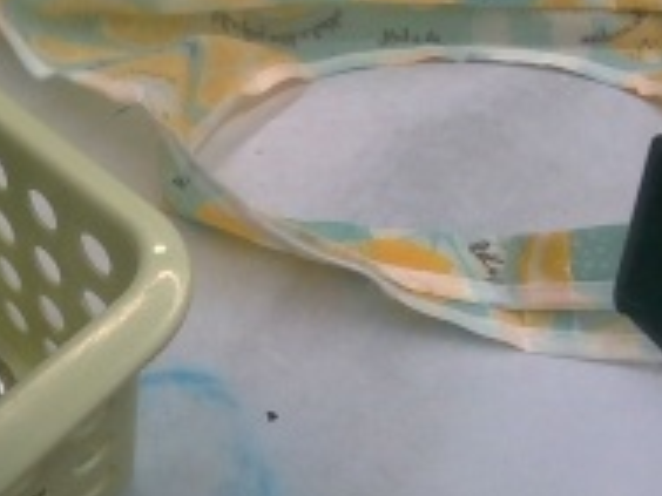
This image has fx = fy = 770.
deeper object, point <385, 360> vs the pale yellow basket near <36, 251>:
point <385, 360>
point <19, 233> camera range (millimeters):
149
shallower of point <149, 385> and point <241, 181>:
point <149, 385>
farther object (point <251, 381> | point <230, 61>):
point <230, 61>
3D dist the pale yellow basket near <36, 251> to point <230, 61> (millimeters):
144
lens-to-point <600, 279> distance (millimeters):
237
point-to-point distance point <241, 181>–point <149, 385> (millimeters):
77
